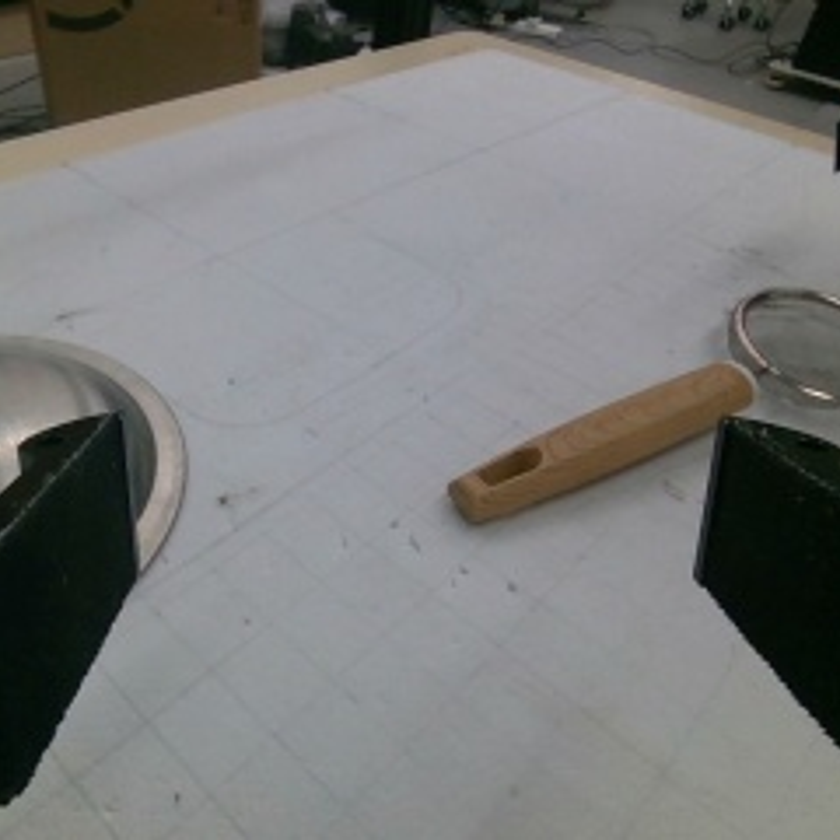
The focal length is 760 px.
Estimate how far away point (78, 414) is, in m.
0.26
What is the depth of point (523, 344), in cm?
31.1
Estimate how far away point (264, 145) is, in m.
0.45
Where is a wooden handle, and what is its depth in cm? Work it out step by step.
Pixel: (670, 411)
Edge pixels: (591, 416), (615, 470)
Span in pixels = √((615 − 591)² + (470 − 416)²) = 59 px
True span ≈ 1.9 cm
Depth = focal length × true span / span in pixels = 760 × 1.9 / 59 = 24.5 cm
